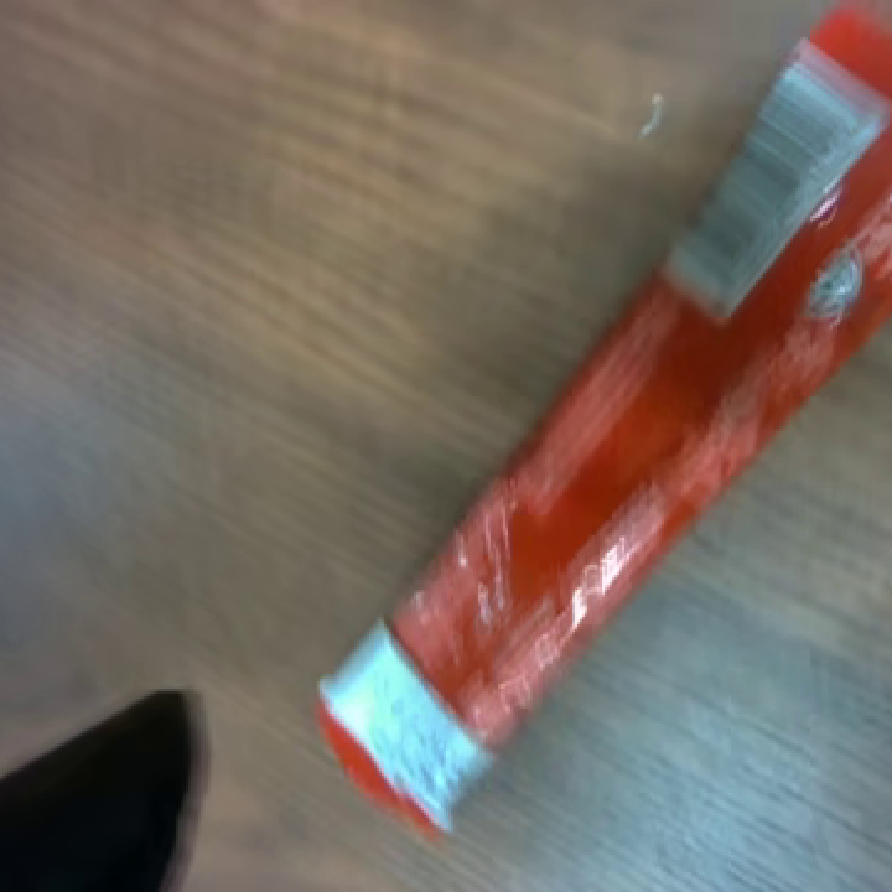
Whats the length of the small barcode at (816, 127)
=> The real-world length of the small barcode at (816, 127) comes to approximately 34 millimetres.
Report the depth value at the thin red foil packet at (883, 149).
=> The thin red foil packet at (883, 149) sits 103 millimetres from the camera.
